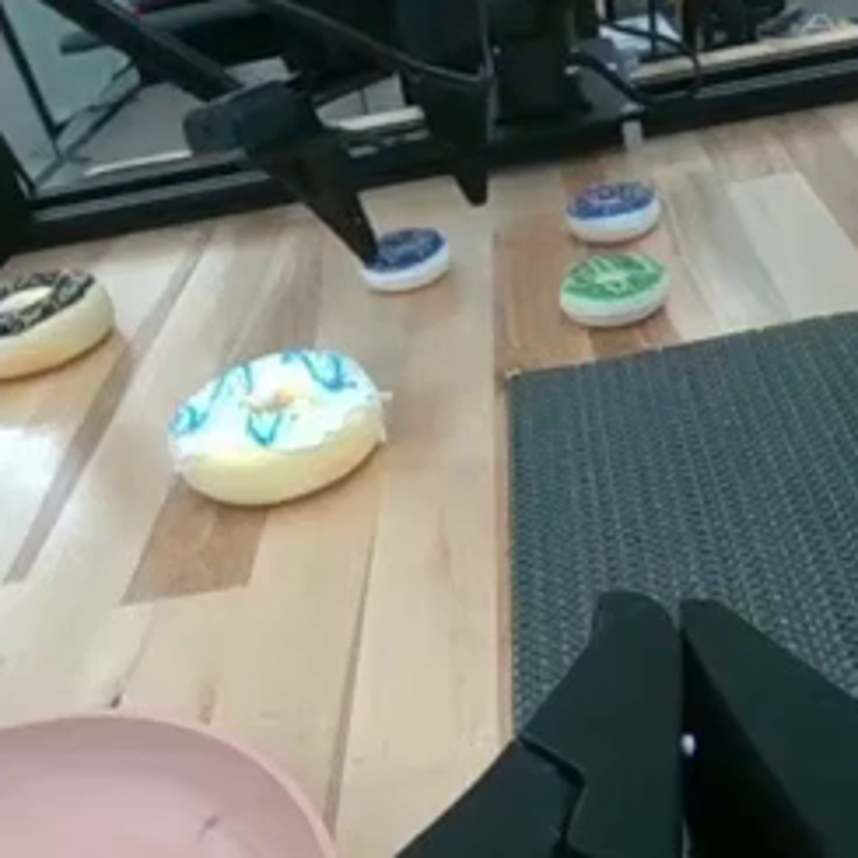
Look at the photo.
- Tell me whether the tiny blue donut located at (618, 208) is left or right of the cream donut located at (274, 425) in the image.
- right
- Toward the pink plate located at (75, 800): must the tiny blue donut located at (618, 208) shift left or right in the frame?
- left
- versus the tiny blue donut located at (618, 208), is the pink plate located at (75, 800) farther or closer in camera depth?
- closer
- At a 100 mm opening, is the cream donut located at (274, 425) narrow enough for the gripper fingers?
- yes
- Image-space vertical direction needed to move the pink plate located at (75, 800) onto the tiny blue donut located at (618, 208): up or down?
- up
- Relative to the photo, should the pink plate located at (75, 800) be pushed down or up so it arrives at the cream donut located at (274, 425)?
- up
